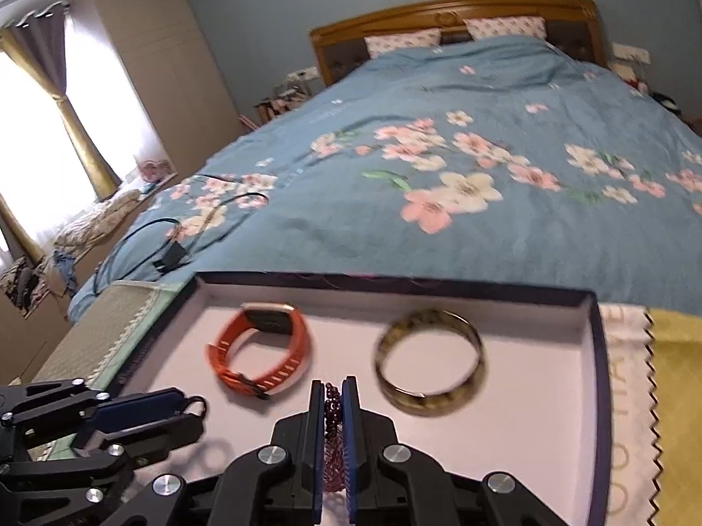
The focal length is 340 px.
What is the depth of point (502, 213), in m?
0.36
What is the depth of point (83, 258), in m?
1.66
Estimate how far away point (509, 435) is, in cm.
13.7
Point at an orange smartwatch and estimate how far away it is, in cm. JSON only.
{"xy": [262, 317], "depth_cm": 22.5}
